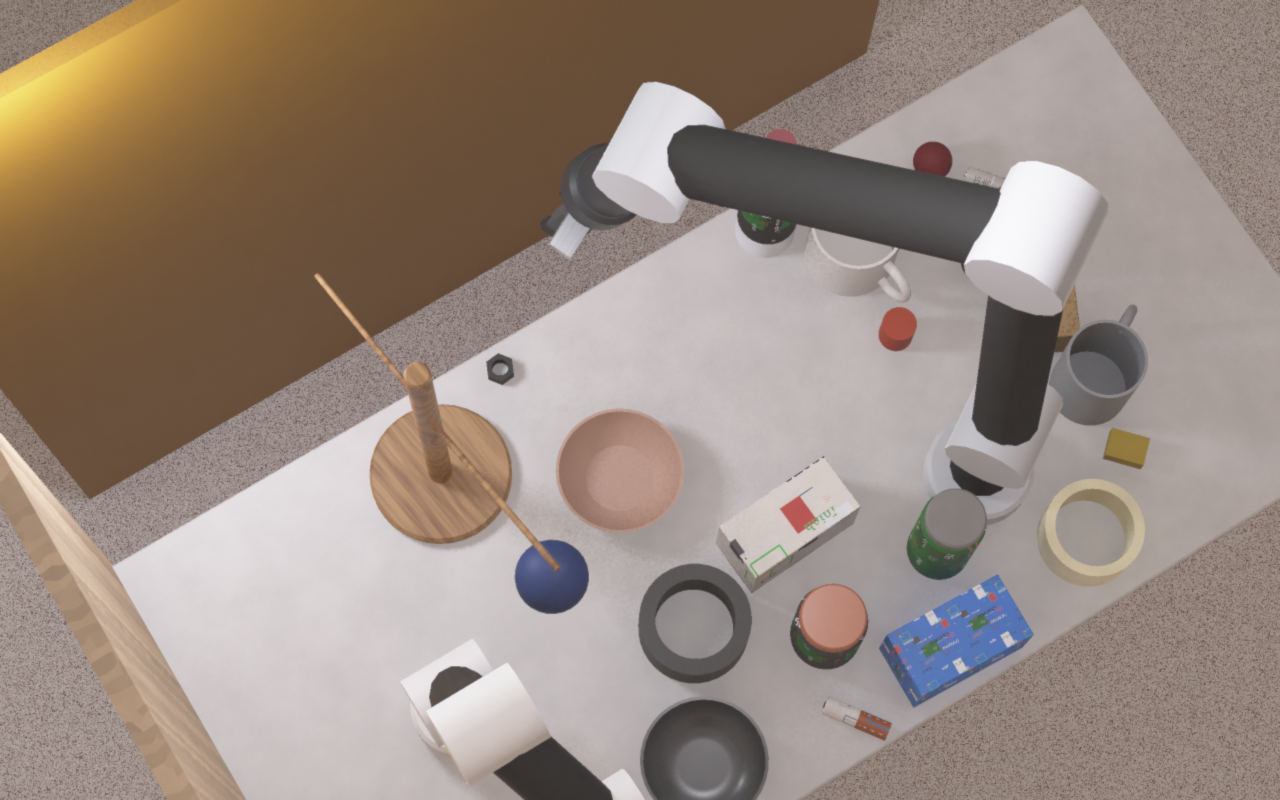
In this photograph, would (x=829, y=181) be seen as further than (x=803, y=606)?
No

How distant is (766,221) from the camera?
2.44 m

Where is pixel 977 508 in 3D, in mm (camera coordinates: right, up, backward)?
(310, -100, -2335)

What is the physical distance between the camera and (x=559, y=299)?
3274mm

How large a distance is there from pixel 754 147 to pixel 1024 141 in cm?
65.6

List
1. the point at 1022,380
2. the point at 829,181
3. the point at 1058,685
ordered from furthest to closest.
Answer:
the point at 1058,685, the point at 1022,380, the point at 829,181

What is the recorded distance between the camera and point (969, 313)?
253.2 cm

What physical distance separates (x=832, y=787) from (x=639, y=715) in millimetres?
751

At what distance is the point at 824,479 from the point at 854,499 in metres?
0.03

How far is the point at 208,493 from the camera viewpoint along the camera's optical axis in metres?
3.20

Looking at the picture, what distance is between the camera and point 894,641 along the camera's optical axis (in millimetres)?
2369

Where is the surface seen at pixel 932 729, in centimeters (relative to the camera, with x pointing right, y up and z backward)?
(36.0, -40.6, -312.9)

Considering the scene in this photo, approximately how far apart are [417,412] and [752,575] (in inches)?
14.82

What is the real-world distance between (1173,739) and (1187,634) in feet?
0.44

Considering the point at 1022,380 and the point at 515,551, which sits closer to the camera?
the point at 1022,380

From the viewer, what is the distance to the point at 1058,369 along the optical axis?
2460 mm

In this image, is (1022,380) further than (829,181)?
Yes

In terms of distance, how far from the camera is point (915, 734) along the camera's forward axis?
3127 mm

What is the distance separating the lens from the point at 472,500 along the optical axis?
8.058ft

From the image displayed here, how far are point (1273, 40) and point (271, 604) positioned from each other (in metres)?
1.67

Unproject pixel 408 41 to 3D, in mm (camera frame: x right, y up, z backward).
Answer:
(-230, 356, -2522)

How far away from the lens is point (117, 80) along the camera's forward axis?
2247 mm

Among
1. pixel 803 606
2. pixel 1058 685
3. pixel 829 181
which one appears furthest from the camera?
pixel 1058 685
